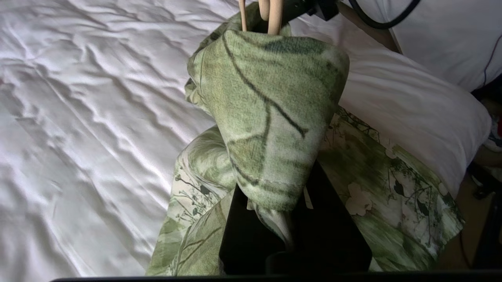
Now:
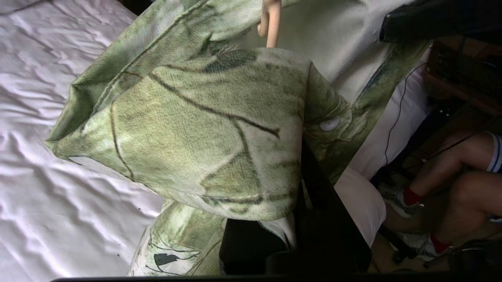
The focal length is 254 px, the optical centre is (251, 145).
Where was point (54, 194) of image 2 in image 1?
[133, 101]
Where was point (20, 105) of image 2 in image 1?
[90, 20]
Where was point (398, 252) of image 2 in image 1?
[482, 187]
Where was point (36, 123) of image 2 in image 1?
[106, 36]
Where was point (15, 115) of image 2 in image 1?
[87, 29]
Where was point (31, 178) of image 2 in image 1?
[112, 86]
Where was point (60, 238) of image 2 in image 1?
[145, 139]
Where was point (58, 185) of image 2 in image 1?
[135, 93]
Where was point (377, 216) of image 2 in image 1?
[480, 131]
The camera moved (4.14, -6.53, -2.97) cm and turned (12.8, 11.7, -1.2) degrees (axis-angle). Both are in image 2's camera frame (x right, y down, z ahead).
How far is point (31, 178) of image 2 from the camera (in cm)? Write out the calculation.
Match in image 1: (112, 86)
Lens distortion: small
Without the rotation = (112, 86) rotated by (-12.8, -11.7, 1.2) degrees = (42, 136)
Disparity in y = 136 − 178 = -42 px
Pixels from centre = 136 − 145 = -9 px
Depth = (focal length × move down − pixels from centre × move ahead) / disparity = (254 × (-6.53) − (-9) × (-2.97)) / (-42) = (-1658.62 − 26.73) / (-42) = -1685.35 / (-42) = 40.1 cm
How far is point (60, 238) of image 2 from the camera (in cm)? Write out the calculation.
Match in image 1: (145, 139)
Lens distortion: small
Without the rotation = (145, 139) rotated by (-12.8, -11.7, 1.2) degrees = (74, 196)
Disparity in y = 196 − 238 = -42 px
Pixels from centre = 196 − 145 = 51 px
Depth = (focal length × move down − pixels from centre × move ahead) / disparity = (254 × (-6.53) − 51 × (-2.97)) / (-42) = (-1658.62 − (-151.47)) / (-42) = -1507.15 / (-42) = 35.9 cm
